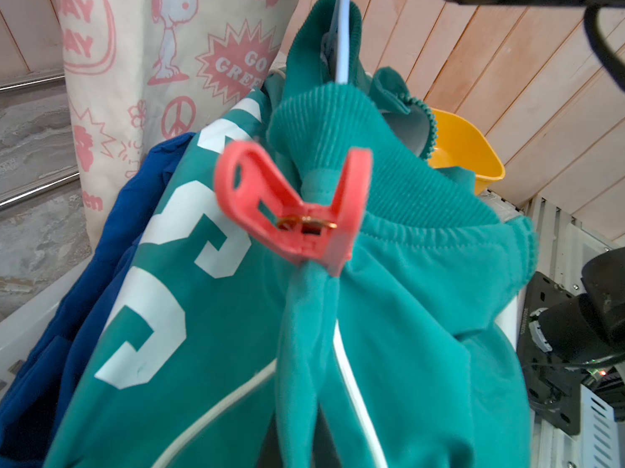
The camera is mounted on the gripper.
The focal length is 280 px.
By my estimate, the spot at pixel 420,183 is 10cm from the camera.
The camera is separated from the blue jacket near 111,254 by 15cm.
Measured from the camera, the spot at pixel 100,181 is 16cm away.
